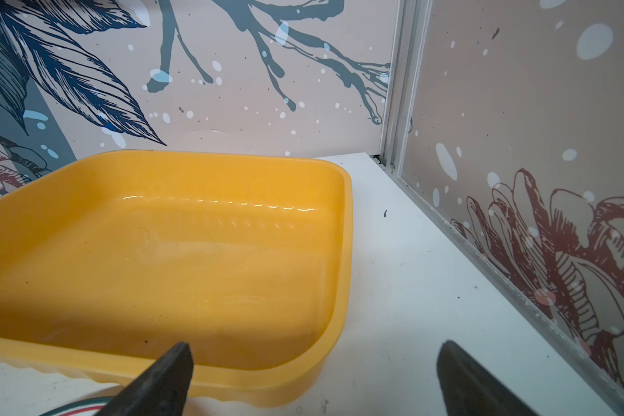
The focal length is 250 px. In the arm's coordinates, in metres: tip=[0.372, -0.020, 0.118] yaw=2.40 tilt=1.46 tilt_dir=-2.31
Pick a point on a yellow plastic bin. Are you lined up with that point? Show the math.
Yellow plastic bin: pixel (144, 250)
Going straight down, the gripper lands: below the image
Offset right in the image ≈ -0.194 m
Offset up in the image ≈ 0.168 m
Image right, in the arm's axes = (cos(yaw), sin(yaw)) = (cos(2.40), sin(2.40)) = (-0.737, 0.675)
Image up, in the arm's axes = (-sin(yaw), cos(yaw)) = (-0.675, -0.737)
Move = offset right × image right + offset up × image up = -0.194 × (-0.737, 0.675) + 0.168 × (-0.675, -0.737) = (0.030, -0.255) m
Goal = tip + move = (0.372, -0.020) + (0.030, -0.255) = (0.402, -0.275) m
Length of the move = √(0.030² + (-0.255)²) = 0.257 m
Lined up (within 0.02 m)? 0.257 ≥ 0.02, so no
